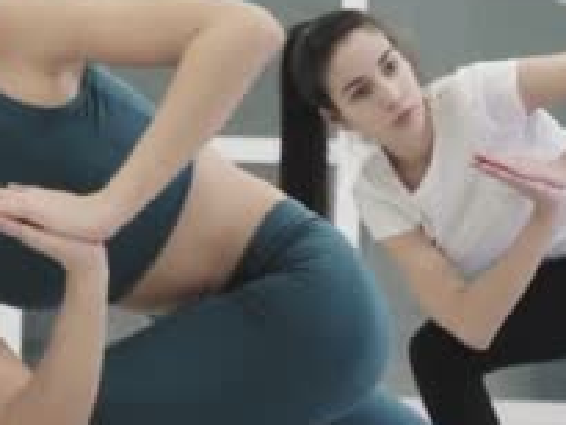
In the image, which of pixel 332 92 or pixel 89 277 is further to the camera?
pixel 332 92

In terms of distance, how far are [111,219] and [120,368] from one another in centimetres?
20

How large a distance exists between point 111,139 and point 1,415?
33cm

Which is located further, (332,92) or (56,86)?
(332,92)

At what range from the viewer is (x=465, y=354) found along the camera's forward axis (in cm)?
288

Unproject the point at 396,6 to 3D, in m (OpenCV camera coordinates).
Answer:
(0.42, -0.77, 6.78)

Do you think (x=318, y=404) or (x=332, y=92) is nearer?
(x=318, y=404)

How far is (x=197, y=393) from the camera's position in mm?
1863

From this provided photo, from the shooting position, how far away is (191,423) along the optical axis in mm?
1871

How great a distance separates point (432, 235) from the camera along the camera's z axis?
2813 mm

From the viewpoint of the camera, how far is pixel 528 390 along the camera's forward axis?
672 cm

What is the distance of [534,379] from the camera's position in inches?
266

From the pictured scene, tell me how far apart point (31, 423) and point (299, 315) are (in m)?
0.32

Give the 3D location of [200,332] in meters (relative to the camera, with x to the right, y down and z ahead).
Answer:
(-0.09, 0.13, 1.89)

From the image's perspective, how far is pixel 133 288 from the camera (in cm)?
198

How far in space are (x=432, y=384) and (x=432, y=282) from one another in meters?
0.23

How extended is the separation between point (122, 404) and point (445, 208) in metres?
1.06

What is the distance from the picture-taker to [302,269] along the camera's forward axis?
1.96m

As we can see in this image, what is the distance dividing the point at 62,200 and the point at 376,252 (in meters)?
5.14

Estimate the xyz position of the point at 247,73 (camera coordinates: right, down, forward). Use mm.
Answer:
(-37, -141, 1816)

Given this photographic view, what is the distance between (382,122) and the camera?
8.93 feet
